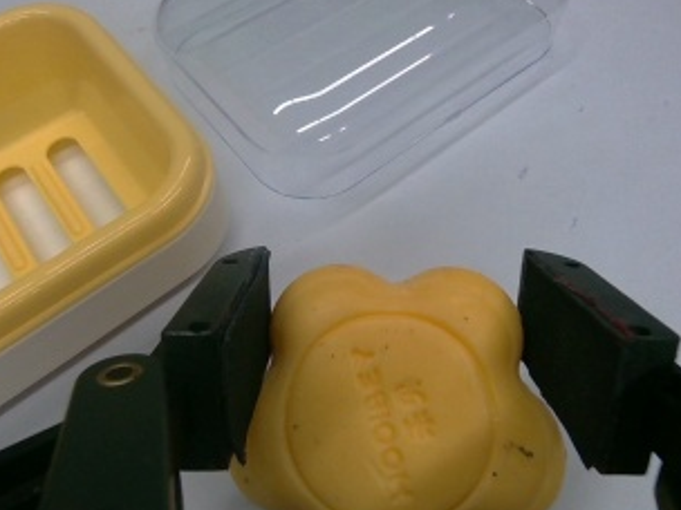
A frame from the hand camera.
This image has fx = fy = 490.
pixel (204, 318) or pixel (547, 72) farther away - pixel (547, 72)
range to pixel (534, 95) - 170 mm
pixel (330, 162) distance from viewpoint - 159 mm
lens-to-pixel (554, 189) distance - 152 mm
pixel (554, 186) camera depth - 152 mm
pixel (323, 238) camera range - 146 mm
